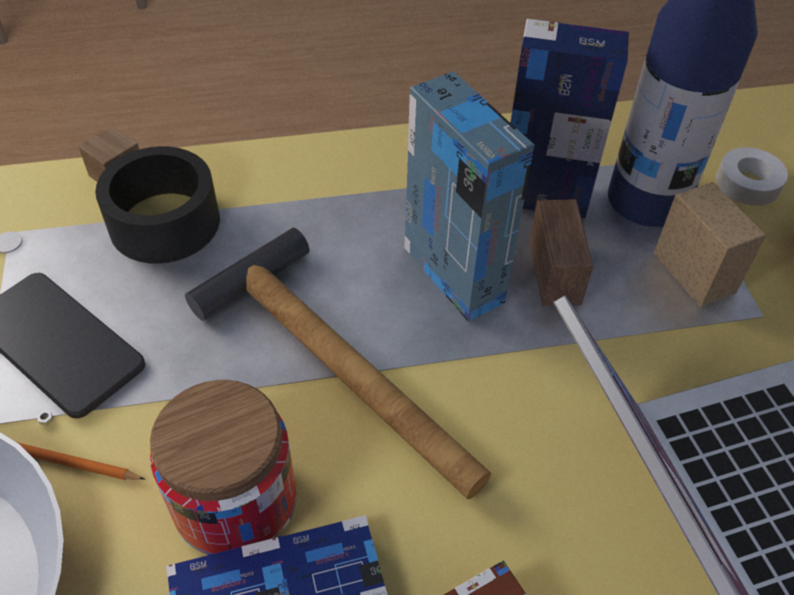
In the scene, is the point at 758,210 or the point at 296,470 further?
the point at 758,210

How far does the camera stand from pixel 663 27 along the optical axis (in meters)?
0.65

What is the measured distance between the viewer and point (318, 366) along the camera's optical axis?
674mm

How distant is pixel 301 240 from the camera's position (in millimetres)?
728

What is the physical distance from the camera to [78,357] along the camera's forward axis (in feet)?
2.18

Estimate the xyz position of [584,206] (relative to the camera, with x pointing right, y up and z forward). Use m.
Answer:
(0.170, 0.083, 0.771)

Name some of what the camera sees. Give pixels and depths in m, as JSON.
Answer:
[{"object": "box", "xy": [566, 106], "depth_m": 0.692}, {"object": "nut", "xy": [44, 415], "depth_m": 0.639}]

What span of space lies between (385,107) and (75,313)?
1521 mm

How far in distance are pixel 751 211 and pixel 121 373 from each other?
57.8 centimetres

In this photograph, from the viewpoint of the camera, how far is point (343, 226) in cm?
77.2

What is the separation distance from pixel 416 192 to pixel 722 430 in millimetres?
296

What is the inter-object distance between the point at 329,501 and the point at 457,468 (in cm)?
9.4

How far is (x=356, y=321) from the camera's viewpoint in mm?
703

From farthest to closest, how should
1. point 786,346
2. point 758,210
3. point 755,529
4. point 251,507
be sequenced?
1. point 758,210
2. point 786,346
3. point 755,529
4. point 251,507

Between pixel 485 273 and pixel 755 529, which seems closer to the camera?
pixel 755 529

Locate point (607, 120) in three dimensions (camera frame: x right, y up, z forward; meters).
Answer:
(0.172, 0.145, 0.695)

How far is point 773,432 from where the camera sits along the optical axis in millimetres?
630

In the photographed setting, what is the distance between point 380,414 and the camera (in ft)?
2.07
